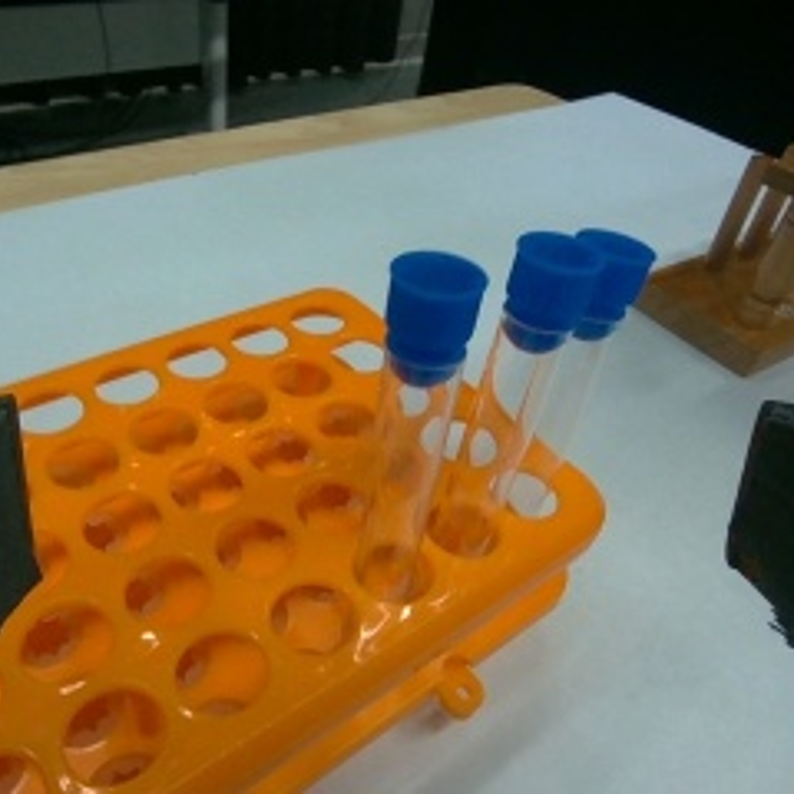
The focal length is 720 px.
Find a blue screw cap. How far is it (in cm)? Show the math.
Location: (557, 266)
Edges: (536, 353), (563, 237)
Size in pixels = √((563 - 536)² + (353 - 237)²) = 119 px
Actual size ≈ 2.2 cm
Distance from the camera = focal length × actual size / size in pixels = 720 × 2.2 / 119 = 13.3 cm
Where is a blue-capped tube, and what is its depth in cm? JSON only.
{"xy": [435, 279], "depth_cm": 12.2}
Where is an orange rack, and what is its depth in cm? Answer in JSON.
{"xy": [200, 666], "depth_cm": 14.6}
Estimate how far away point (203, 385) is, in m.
0.21
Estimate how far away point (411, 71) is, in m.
2.59
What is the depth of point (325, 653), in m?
0.15
